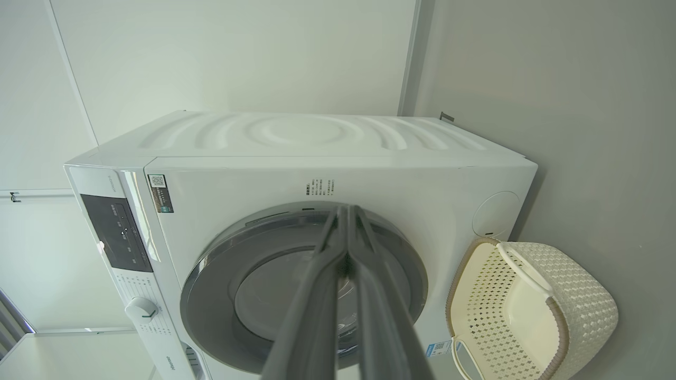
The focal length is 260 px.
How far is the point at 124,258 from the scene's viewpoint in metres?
0.389

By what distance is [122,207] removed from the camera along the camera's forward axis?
0.345m

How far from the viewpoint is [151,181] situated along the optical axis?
0.325 metres

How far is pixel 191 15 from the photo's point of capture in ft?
2.272

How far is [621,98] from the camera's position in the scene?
291 mm

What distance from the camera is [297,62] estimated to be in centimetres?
78.8

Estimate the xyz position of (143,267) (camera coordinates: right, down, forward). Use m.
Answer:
(-0.300, 0.123, 0.396)

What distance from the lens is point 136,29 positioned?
0.682 meters

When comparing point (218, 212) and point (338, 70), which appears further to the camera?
point (338, 70)

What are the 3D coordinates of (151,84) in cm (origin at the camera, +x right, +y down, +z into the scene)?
(-54.0, -30.4, 74.3)

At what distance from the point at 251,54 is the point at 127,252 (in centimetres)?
61.7

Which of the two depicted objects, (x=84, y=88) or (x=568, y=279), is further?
(x=84, y=88)

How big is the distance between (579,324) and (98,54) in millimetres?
1148

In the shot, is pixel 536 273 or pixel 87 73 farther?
pixel 87 73

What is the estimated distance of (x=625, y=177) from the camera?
0.289 m

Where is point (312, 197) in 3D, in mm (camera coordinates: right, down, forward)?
(-33, 13, 356)

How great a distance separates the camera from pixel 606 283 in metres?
0.313

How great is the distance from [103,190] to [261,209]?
20.7 cm

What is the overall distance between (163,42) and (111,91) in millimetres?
217

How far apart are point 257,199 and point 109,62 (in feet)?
2.421

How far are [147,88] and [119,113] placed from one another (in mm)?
122
